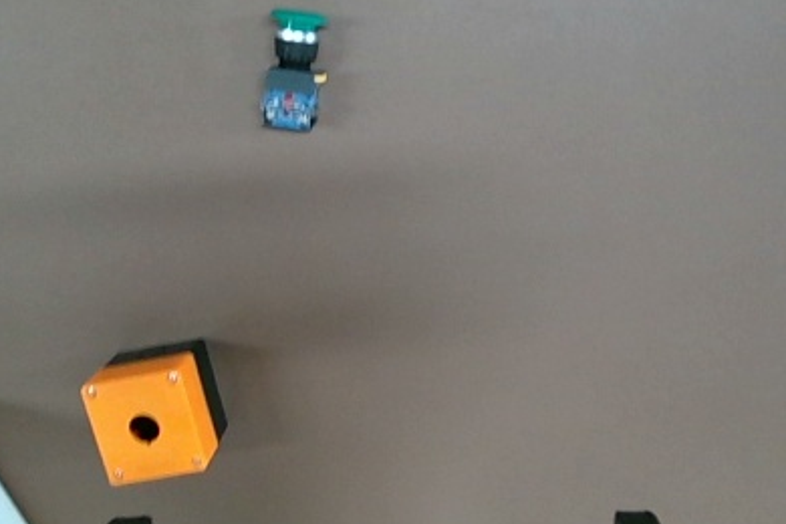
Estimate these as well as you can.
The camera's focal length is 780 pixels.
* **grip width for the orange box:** 8.7 cm
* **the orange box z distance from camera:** 54.0 cm
